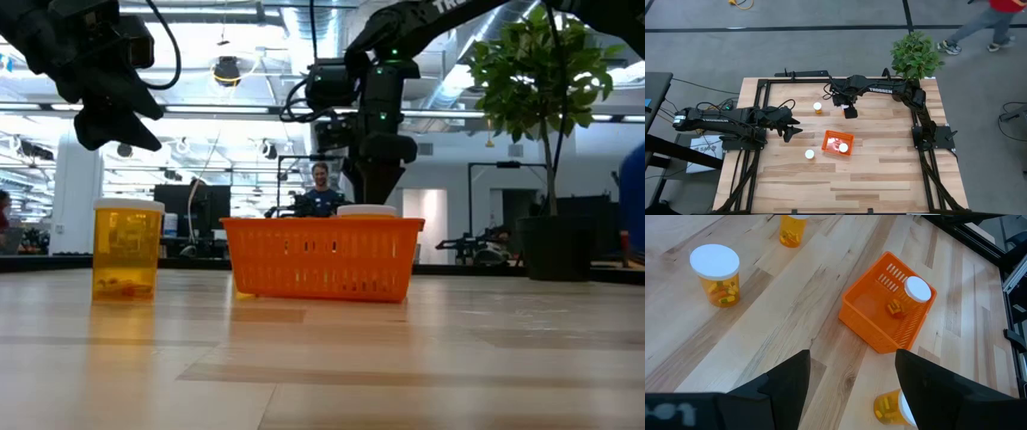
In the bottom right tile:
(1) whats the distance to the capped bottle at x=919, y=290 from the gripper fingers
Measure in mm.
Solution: 230 mm
